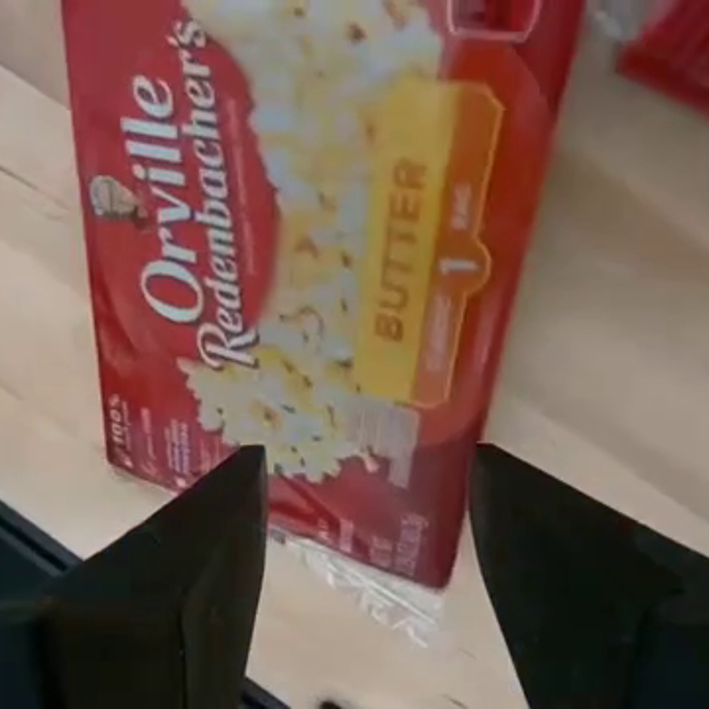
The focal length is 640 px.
Determine if the end effector, advanced 59 millimetres along its pointing direction, would still be short of the red bag at (312, 134). Write 1 for yes and 0 for no. -> 0
in gripper frame, up/down to the red bag at (312, 134) in millimeters? No need to be exact. -> 53 up
Quick one: is the red bag at (312, 134) leftward of the tool tip? Write 1 for yes and 0 for no. -> 1
